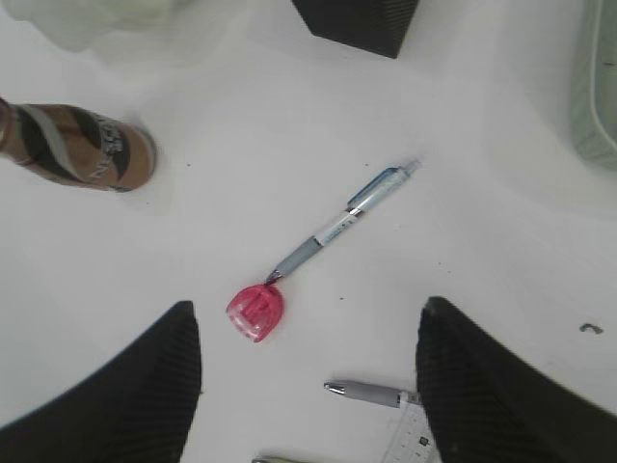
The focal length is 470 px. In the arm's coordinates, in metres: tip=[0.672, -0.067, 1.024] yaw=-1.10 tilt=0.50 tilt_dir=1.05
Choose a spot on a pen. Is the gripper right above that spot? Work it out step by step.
Pen: pixel (392, 177)
Spot straight below the gripper: (391, 242)
Error right in the image ~ 0.002 m
Error up in the image ~ 0.047 m
Image right, in the arm's axes = (cos(yaw), sin(yaw)) = (cos(-1.10), sin(-1.10)) = (0.454, -0.891)
Image up, in the arm's axes = (-sin(yaw), cos(yaw)) = (0.891, 0.454)
Move = error right * image right + error up * image up = 0.002 * (0.454, -0.891) + 0.047 * (0.891, 0.454) = (0.043, 0.020) m
New position = tip + move = (0.672, -0.067) + (0.043, 0.020) = (0.715, -0.047) m
Length of the move = sqrt(0.043**2 + 0.020**2) = 0.047 m
Lined up (within 0.02 m)? 0.047 >= 0.02, so no
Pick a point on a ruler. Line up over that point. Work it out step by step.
Ruler: pixel (412, 446)
Spot straight below the gripper: (391, 242)
Error right in the image ~ 0.016 m
Error up in the image ~ -0.139 m
Image right, in the arm's axes = (cos(yaw), sin(yaw)) = (cos(-1.10), sin(-1.10)) = (0.454, -0.891)
Image up, in the arm's axes = (-sin(yaw), cos(yaw)) = (0.891, 0.454)
Move = error right * image right + error up * image up = 0.016 * (0.454, -0.891) + (-0.139) * (0.891, 0.454) = (-0.117, -0.077) m
New position = tip + move = (0.672, -0.067) + (-0.117, -0.077) = (0.555, -0.144) m
Length of the move = sqrt((-0.117)**2 + (-0.077)**2) = 0.140 m
Lined up before moving (within 0.02 m)? 0.140 >= 0.02, so no
